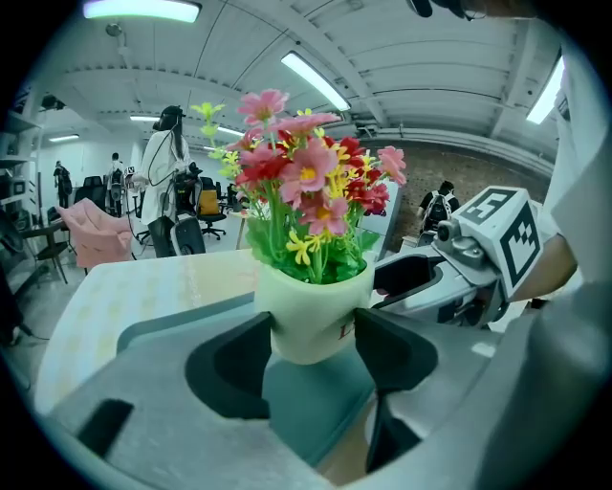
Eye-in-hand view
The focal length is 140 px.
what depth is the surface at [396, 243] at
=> ~255.4 cm.
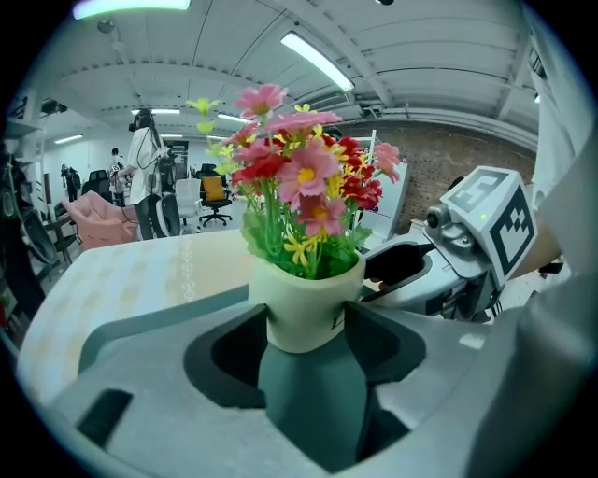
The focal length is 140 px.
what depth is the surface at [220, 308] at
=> ~13.8 cm.
